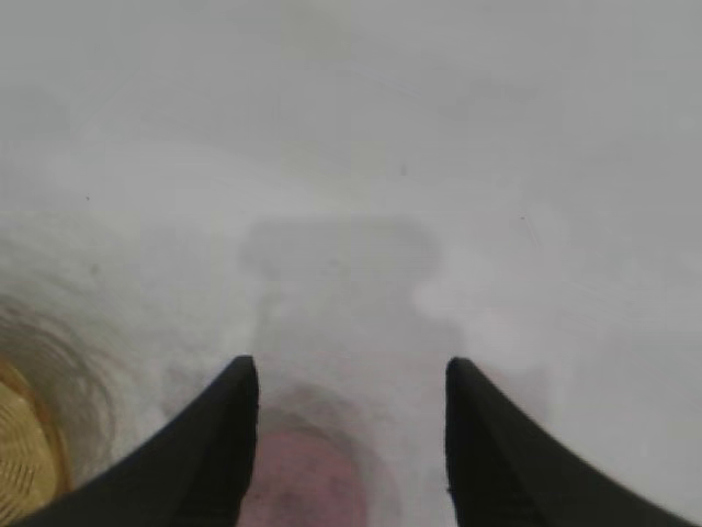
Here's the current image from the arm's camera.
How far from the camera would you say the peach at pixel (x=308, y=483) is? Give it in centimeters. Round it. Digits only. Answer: 23
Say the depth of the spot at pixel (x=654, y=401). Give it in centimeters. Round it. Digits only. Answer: 23
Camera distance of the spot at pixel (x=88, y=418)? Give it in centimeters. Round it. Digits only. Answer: 23
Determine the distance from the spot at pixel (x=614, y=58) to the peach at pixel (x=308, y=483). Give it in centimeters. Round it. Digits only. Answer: 22
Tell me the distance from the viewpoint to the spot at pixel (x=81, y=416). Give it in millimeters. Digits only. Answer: 227
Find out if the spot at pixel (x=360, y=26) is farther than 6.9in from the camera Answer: Yes.
